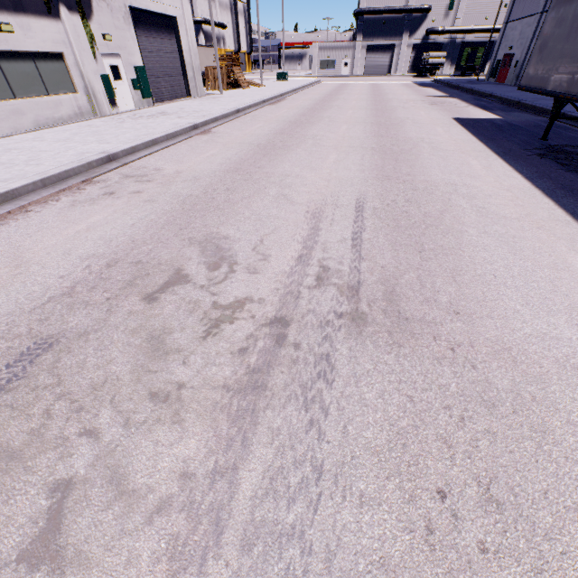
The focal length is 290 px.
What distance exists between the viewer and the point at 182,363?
2645 millimetres

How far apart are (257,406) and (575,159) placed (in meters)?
10.7

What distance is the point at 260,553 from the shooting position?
1.61 metres

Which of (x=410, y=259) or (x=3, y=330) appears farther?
(x=410, y=259)

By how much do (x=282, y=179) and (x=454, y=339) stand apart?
5350 millimetres

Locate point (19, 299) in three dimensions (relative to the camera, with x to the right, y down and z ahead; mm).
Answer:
(-3181, 123, 3410)

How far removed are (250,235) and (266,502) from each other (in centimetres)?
359

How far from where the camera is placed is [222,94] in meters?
23.0

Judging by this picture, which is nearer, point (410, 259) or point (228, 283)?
point (228, 283)

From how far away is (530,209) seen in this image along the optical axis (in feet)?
17.3

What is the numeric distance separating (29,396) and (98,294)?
4.39 ft

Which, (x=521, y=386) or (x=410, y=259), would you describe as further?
(x=410, y=259)

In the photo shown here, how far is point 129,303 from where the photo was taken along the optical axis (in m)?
3.32

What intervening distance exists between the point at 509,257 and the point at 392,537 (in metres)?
3.85

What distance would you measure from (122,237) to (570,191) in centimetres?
865

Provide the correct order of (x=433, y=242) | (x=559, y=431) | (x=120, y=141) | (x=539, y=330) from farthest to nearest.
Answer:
(x=120, y=141) → (x=433, y=242) → (x=539, y=330) → (x=559, y=431)

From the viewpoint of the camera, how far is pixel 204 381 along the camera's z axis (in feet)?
8.17

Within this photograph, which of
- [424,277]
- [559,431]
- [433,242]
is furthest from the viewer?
[433,242]

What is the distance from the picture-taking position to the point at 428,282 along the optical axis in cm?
357

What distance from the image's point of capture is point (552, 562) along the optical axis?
157 cm

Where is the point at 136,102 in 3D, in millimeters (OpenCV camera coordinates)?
(-8919, -10930, 16938)

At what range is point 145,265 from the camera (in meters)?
3.96

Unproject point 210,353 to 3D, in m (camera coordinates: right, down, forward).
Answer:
(-0.74, 0.61, 2.73)
